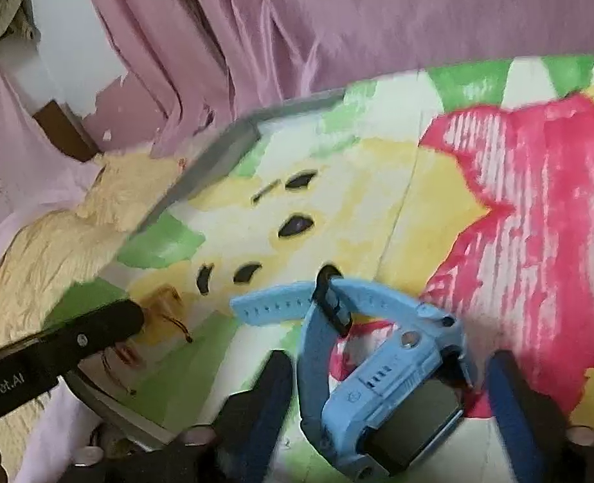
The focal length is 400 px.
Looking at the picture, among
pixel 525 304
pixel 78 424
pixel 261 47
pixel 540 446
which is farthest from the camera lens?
pixel 261 47

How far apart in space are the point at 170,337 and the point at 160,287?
40 mm

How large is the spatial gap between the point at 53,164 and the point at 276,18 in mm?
1804

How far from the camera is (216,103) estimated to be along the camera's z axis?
1.422 metres

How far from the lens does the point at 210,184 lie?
0.302m

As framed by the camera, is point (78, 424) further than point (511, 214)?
Yes

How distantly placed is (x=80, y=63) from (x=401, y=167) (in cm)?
215.3

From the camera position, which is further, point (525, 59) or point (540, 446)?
point (525, 59)

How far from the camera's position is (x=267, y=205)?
260 millimetres

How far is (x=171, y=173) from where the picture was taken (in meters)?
1.385

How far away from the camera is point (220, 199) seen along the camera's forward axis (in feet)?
0.957

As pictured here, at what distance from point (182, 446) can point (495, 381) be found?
0.079 m

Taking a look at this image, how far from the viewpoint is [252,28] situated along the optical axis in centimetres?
83.8

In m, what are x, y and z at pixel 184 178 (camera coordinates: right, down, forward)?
(-0.087, -0.047, 0.290)

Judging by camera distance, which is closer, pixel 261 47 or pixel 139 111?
pixel 261 47

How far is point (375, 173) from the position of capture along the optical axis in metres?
0.233

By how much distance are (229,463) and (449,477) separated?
7.0 cm

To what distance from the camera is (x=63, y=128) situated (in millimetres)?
2067

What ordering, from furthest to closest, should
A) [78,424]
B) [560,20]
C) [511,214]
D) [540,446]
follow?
[560,20]
[78,424]
[511,214]
[540,446]

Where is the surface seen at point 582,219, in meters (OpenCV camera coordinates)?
(0.125, -0.011, 0.142)

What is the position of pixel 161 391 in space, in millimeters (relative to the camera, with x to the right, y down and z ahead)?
(-71, 73, 182)

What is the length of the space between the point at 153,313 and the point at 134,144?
2.034 m

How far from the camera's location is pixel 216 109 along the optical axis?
1.446 metres
